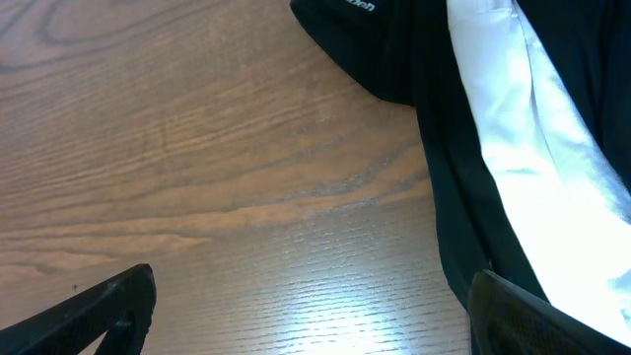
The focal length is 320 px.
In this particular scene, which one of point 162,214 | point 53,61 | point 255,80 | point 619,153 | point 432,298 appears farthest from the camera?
point 53,61

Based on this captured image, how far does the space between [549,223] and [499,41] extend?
111mm

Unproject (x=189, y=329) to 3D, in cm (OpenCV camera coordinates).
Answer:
(-10.5, 13.2, 27.3)

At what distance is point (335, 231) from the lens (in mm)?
240

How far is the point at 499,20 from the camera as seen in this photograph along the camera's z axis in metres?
0.188

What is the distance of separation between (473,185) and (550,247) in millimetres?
54

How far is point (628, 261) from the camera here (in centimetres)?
16.1

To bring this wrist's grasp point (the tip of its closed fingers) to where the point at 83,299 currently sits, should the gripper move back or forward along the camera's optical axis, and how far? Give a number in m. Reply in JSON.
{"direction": "back", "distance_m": 0.025}

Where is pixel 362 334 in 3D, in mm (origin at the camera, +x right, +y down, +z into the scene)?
(36, 116, 232)

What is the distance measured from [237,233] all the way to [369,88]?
0.154 m

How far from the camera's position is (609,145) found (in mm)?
171

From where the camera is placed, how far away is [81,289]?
308 millimetres

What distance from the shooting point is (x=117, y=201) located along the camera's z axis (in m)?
0.298

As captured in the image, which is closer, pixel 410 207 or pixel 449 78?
pixel 449 78

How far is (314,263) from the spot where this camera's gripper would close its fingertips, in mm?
152

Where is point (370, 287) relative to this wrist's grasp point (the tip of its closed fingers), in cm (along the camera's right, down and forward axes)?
(4.2, 4.6, 13.7)

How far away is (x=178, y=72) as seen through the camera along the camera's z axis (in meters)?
0.282

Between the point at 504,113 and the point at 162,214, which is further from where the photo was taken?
the point at 162,214

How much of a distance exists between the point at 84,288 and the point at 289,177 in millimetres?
236

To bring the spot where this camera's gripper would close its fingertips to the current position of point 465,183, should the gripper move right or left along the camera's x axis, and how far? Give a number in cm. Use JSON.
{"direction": "right", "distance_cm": 9.7}

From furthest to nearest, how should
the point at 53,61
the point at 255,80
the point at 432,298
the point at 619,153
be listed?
1. the point at 53,61
2. the point at 255,80
3. the point at 432,298
4. the point at 619,153

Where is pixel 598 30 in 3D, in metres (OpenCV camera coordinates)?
(0.153, -0.078, 0.170)

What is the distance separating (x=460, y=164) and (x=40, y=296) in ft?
1.346

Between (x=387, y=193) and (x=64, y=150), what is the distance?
1.043 feet

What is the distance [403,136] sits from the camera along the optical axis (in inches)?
8.96

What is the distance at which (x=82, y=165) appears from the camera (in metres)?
0.311

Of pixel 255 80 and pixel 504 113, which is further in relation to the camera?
pixel 255 80
